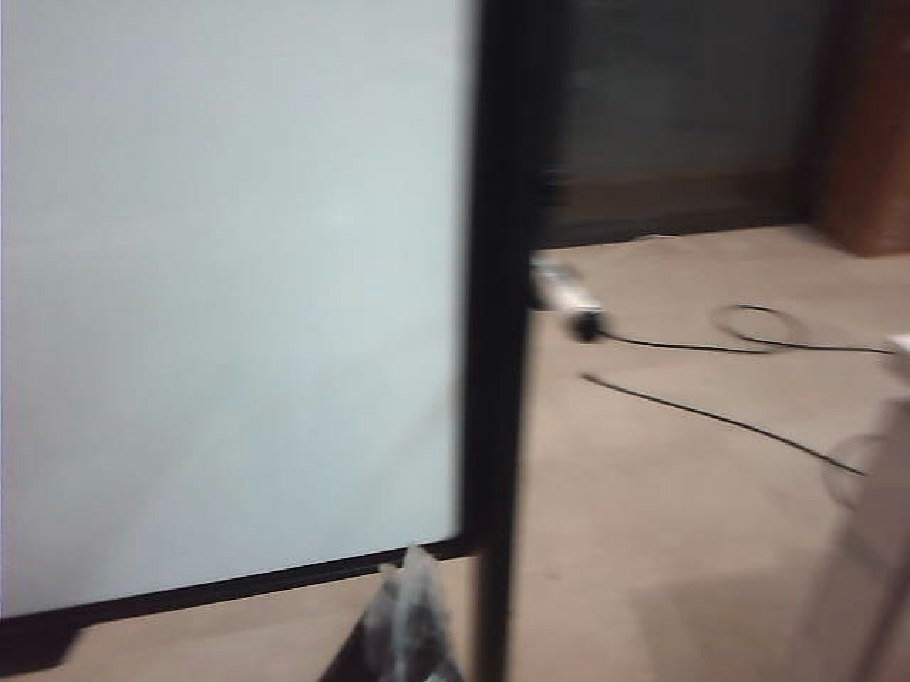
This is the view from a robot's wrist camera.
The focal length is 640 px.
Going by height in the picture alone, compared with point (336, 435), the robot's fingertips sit lower.
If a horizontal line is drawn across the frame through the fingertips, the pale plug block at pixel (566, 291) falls above it.
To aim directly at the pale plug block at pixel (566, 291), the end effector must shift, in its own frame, down.
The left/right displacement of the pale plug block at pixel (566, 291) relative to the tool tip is 2.1 inches to the right.
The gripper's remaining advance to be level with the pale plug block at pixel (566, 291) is 8.0 inches.
